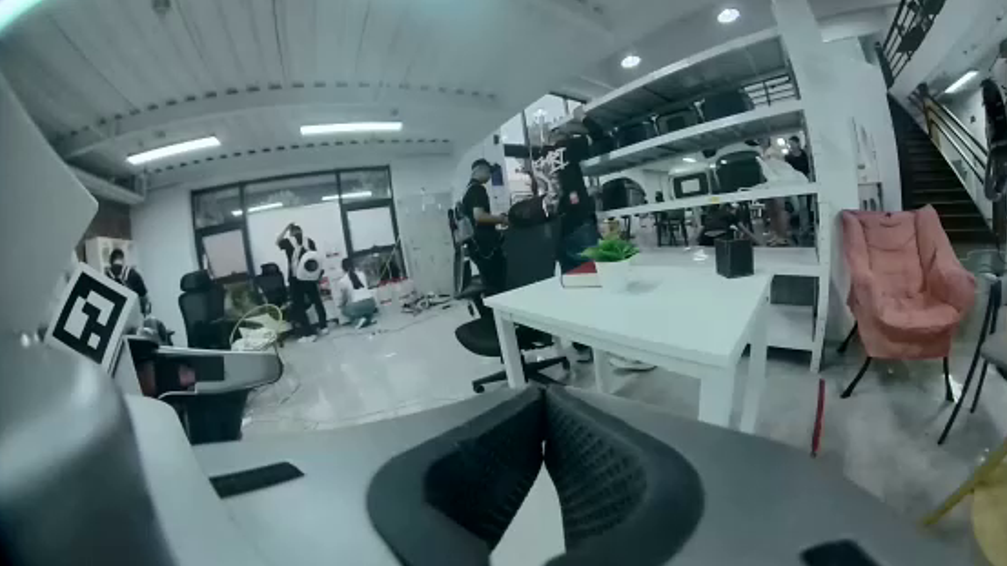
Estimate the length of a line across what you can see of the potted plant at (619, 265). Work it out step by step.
Actual span ≈ 15.3 cm
Endpoints: (603, 238), (628, 281)
Apparent span = √((628 - 603)² + (281 - 238)²) = 50 px
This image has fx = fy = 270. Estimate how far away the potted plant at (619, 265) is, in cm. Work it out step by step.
Distance from the camera = focal length · actual span / apparent span = 270 · 15.3 / 50 = 82.6 cm
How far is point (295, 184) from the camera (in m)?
3.837
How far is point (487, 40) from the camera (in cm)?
240.4
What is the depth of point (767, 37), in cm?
103.9
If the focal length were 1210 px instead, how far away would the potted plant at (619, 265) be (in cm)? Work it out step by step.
Distance from the camera = focal length · actual span / apparent span = 1210 · 15.3 / 50 = 370.3 cm
